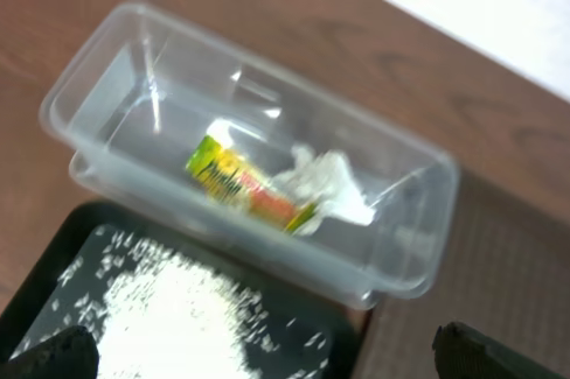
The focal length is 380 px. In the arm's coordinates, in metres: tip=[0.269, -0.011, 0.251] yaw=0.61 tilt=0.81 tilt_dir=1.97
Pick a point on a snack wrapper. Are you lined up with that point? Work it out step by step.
Snack wrapper: at (238, 186)
Going straight down, the gripper lands at: (196, 340)
Error right in the picture ≈ 0.031 m
Error up in the picture ≈ 0.143 m
Picture right, in the arm's axes = (cos(yaw), sin(yaw)) = (cos(0.61), sin(0.61)) = (0.820, 0.573)
Picture up, in the arm's axes = (-sin(yaw), cos(yaw)) = (-0.573, 0.820)
Move = error right × picture right + error up × picture up = 0.031 × (0.820, 0.573) + 0.143 × (-0.573, 0.820) = (-0.057, 0.135) m
New position = tip + move = (0.269, -0.011) + (-0.057, 0.135) = (0.212, 0.124) m
Length of the move = √((-0.057)² + 0.135²) = 0.147 m
Lined up (within 0.02 m)? 0.147 ≥ 0.02, so no
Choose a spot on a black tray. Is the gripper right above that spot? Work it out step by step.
Black tray: at (290, 303)
Going straight down, the gripper lands at: (196, 340)
Error right in the picture ≈ 0.087 m
Error up in the picture ≈ 0.034 m
Picture right, in the arm's axes = (cos(yaw), sin(yaw)) = (cos(0.61), sin(0.61)) = (0.820, 0.573)
Picture up, in the arm's axes = (-sin(yaw), cos(yaw)) = (-0.573, 0.820)
Move = error right × picture right + error up × picture up = 0.087 × (0.820, 0.573) + 0.034 × (-0.573, 0.820) = (0.052, 0.078) m
New position = tip + move = (0.269, -0.011) + (0.052, 0.078) = (0.321, 0.067) m
Length of the move = √(0.052² + 0.078²) = 0.094 m
Lined up (within 0.02 m)? 0.094 ≥ 0.02, so no
